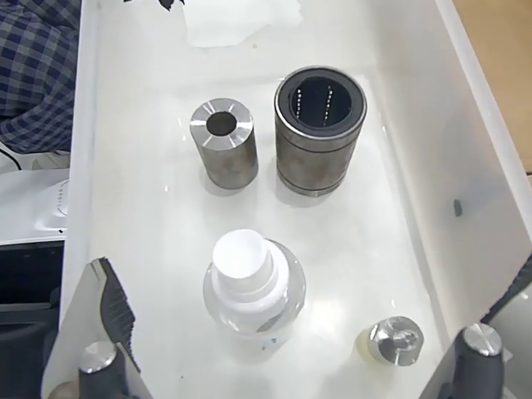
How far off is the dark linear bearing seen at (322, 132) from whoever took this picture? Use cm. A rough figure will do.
The depth is 18 cm.
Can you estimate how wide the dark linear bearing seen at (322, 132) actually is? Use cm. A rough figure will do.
Best guess: 5 cm.
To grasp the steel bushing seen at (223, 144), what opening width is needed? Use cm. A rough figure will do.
My estimate is 3 cm.
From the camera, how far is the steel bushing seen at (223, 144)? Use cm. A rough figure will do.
I'd say 20 cm.
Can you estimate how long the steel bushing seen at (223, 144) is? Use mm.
61 mm.
